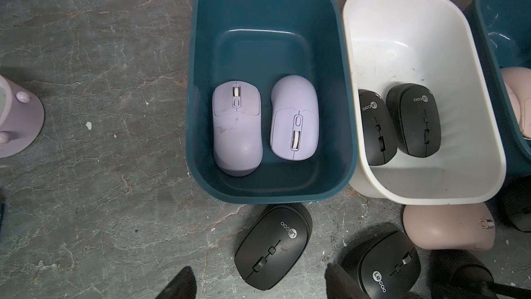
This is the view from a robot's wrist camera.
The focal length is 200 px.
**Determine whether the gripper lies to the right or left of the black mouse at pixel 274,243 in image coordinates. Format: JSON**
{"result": "left"}

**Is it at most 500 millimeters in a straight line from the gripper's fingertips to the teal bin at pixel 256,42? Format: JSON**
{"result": true}

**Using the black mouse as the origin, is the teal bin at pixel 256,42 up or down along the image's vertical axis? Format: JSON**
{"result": "up"}

